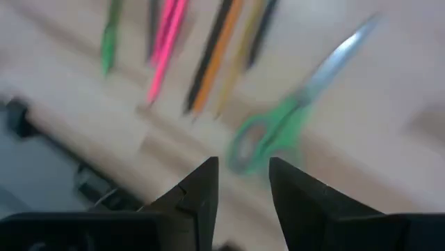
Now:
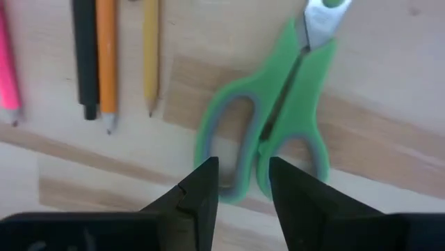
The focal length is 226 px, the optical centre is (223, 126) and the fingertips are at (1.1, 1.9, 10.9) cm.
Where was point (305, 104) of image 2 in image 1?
[291, 133]
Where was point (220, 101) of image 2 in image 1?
[250, 121]
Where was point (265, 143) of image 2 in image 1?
[269, 147]
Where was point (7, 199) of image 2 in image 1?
[120, 149]
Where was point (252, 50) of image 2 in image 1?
[270, 102]
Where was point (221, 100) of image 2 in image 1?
[250, 120]
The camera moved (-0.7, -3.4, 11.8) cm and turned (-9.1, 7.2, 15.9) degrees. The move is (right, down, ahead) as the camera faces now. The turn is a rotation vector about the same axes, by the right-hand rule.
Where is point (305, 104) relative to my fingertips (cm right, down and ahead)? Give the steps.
In image 1: (291, 133)
Lens distortion: small
Corrected for the turn = (291, 133) rotated by (9.1, -7.2, -15.9) degrees = (256, 83)
Parallax in x = 256 − 305 = -49 px
Pixels from centre = 256 − 223 = 33 px
Depth = (focal length × move right − pixels from centre × move ahead) / parallax = (226 × (-0.7) − 33 × 11.8) / (-49) = (-158.2 − 389.4) / (-49) = -547.6 / (-49) = 11.2 cm
Right of the camera = (x − centre x) × depth / focal length = (305 − 223) × 11.2 / 226 = 4.1 cm
Down from the camera = (y − centre y) × depth / focal length = (104 − 126) × 11.2 / 226 = -1.1 cm
From the fingertips = (right, down, depth) − fingertips = (4.1, -1.1, 11.2) − (1.1, 1.9, 10.9) = (3.0, -3.0, 0.3) cm
Between the fingers? no
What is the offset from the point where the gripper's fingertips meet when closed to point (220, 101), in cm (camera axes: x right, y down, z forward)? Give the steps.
In image 1: (250, 121)
Lens distortion: small, but there's too little parallax to triangulate reliably
Estimated depth ≈ 11.4 cm
Right of the camera = (x − centre x) × depth / focal length = (220 − 223) × 11.4 / 226 = -0.2 cm
Down from the camera = (y − centre y) × depth / focal length = (101 − 126) × 11.4 / 226 = -1.3 cm
From the fingertips = (right, down, depth) − fingertips = (-0.2, -1.3, 11.4) − (1.1, 1.9, 10.9) = (-1.3, -3.2, 0.5) cm
Between the fingers? no
